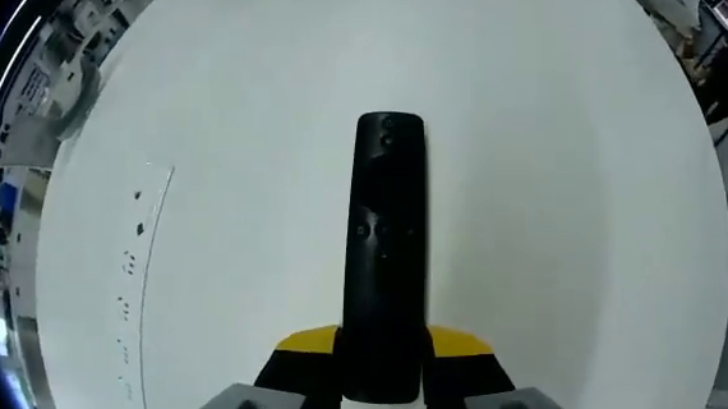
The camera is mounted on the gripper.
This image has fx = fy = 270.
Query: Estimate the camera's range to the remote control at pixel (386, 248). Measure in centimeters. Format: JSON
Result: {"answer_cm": 11.9}
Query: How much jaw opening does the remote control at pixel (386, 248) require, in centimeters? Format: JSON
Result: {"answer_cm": 3.7}
